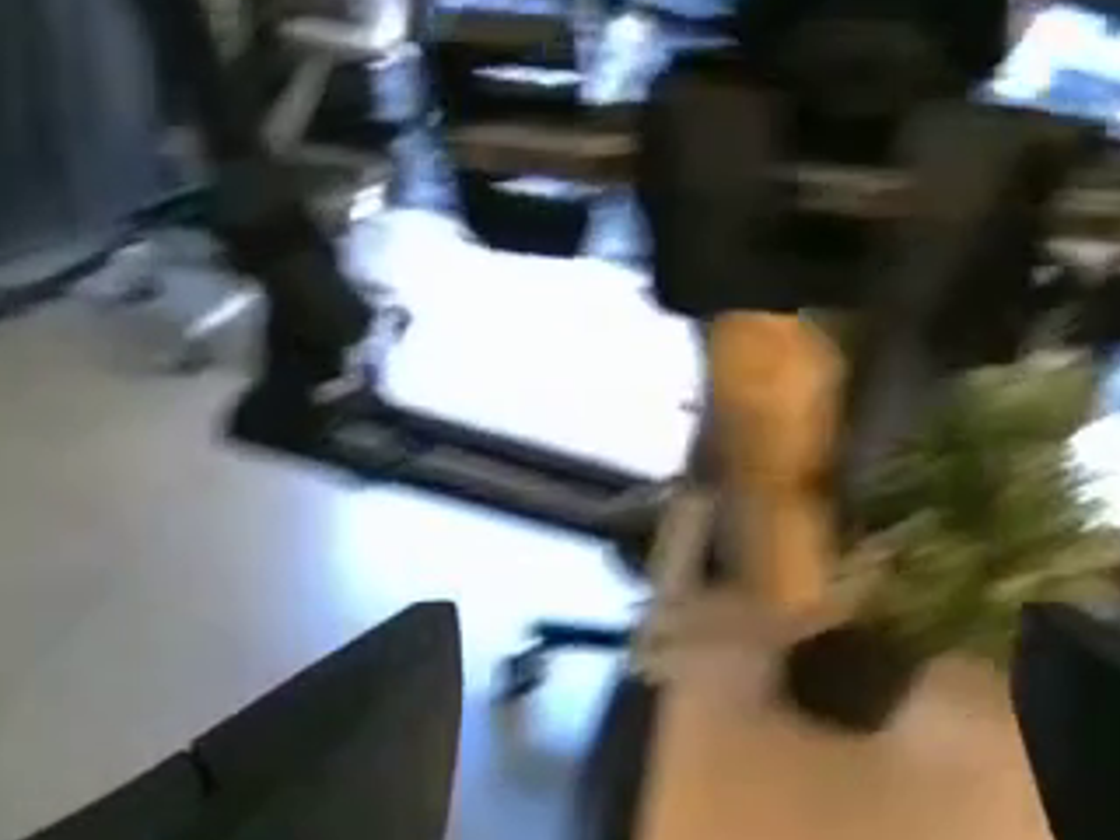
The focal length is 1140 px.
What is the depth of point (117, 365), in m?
2.390
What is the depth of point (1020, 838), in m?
0.522
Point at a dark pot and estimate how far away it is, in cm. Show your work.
Pixel: (852, 670)
Endpoints: (795, 648), (901, 701)
Size in pixels = sqrt((901 - 795)^2 + (701 - 648)^2) = 119 px
Actual size: about 5.7 cm
Distance = focal length * actual size / size in pixels = 1140 * 5.7 / 119 = 54.6 cm
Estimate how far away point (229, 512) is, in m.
2.014
